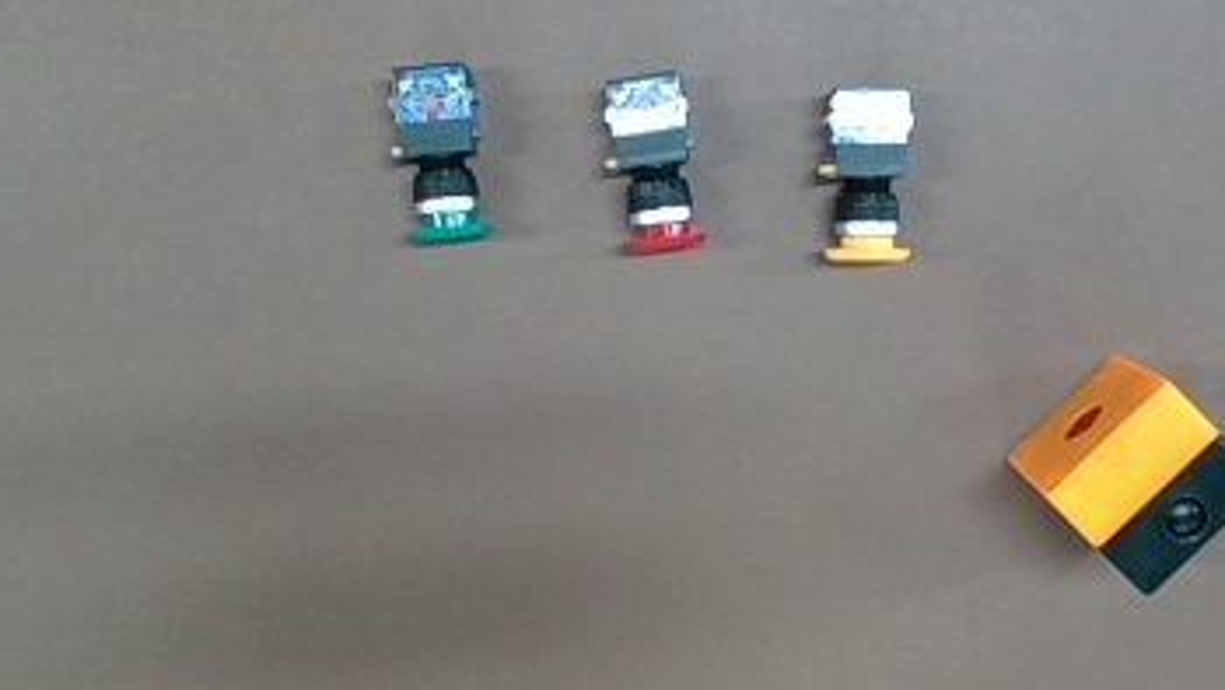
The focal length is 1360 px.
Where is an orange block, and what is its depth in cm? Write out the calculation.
Pixel: (1128, 429)
Opposite edges: (1055, 504), (1173, 385)
Apparent span = √((1173 − 1055)² + (504 − 385)²) = 168 px
True span ≈ 7.0 cm
Depth = focal length × true span ÷ apparent span = 1360 × 7.0 ÷ 168 = 56.7 cm
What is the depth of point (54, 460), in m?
0.649
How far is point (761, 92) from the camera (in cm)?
62.6
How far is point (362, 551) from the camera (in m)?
0.656
